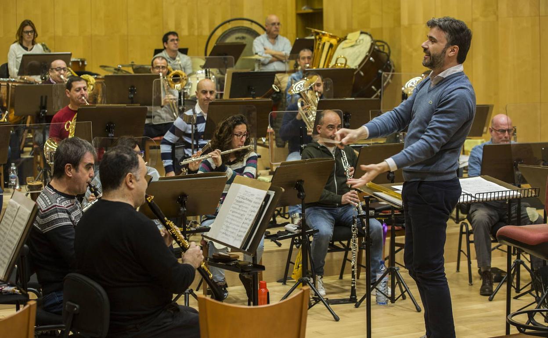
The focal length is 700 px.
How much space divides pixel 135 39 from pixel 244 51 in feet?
6.32

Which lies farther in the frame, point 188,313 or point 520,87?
point 520,87

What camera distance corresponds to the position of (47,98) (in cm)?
622

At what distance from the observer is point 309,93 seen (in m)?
6.36

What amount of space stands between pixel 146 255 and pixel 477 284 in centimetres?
328

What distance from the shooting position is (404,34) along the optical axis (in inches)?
349

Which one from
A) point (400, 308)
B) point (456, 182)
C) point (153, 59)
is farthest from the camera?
point (153, 59)

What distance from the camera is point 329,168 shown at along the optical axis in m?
4.30

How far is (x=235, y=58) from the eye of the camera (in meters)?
8.98

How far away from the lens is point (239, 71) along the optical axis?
7359 millimetres

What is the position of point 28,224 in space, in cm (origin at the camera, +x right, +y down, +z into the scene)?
(-93, 21, 264)

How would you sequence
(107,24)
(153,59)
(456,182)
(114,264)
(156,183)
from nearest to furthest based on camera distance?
(114,264), (456,182), (156,183), (153,59), (107,24)

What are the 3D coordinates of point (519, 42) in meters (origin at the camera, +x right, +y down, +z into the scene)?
(2.87, -1.48, 8.16)

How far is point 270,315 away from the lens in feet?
6.76

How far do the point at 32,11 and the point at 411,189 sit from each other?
916cm

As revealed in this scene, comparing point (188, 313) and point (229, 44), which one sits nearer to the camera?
point (188, 313)

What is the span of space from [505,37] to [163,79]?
13.4 feet

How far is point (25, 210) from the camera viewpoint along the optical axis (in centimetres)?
269

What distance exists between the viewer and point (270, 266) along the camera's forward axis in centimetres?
510

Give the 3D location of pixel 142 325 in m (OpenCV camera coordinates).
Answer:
(-0.49, 0.58, 2.59)

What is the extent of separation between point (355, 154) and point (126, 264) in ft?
9.51

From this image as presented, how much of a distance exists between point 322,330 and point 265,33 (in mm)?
7070
